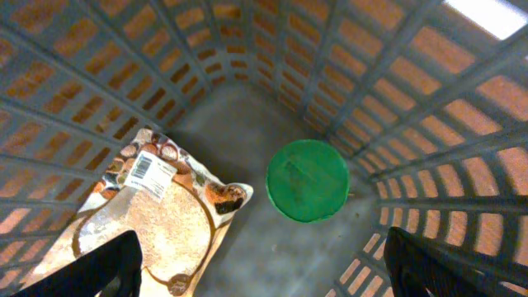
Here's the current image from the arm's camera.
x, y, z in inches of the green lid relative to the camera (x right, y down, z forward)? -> (1.3, 0.9, 8.2)
